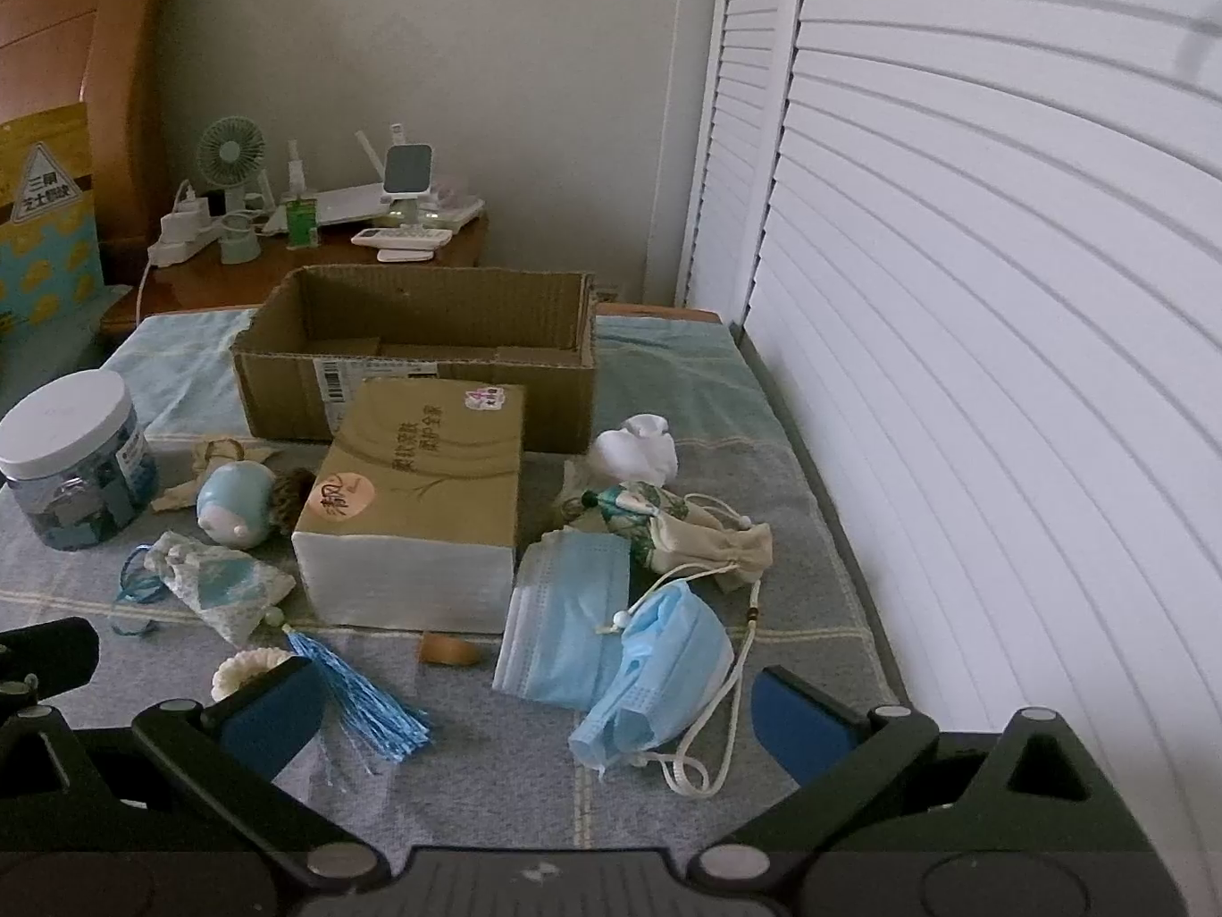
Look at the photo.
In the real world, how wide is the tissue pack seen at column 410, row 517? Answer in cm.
approximately 9.4 cm
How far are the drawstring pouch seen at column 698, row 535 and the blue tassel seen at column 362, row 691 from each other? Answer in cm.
approximately 16.4 cm
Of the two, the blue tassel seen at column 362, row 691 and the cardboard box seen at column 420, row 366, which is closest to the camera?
the blue tassel
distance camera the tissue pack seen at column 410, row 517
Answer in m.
approximately 0.276 m
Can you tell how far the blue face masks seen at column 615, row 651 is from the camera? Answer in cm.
approximately 27.6 cm
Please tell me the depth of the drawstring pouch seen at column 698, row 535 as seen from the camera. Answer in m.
approximately 0.298 m
